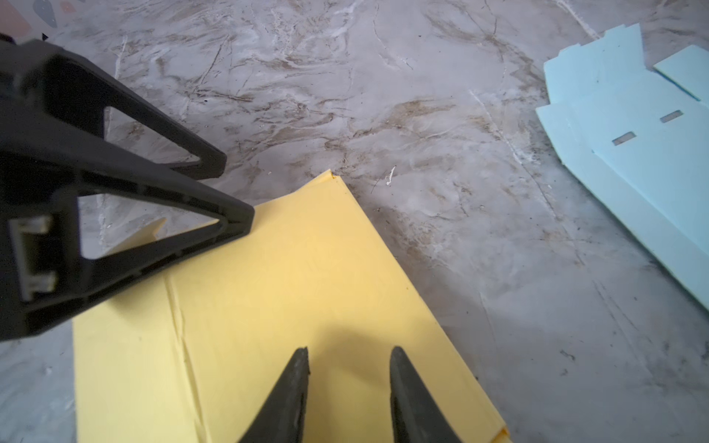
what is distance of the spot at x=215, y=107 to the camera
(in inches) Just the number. 10.9
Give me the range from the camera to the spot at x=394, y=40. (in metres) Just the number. 0.286
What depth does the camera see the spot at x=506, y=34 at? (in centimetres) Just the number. 26.6
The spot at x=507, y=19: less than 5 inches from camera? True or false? false
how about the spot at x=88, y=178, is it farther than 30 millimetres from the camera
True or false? true
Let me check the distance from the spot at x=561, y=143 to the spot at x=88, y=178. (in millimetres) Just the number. 267
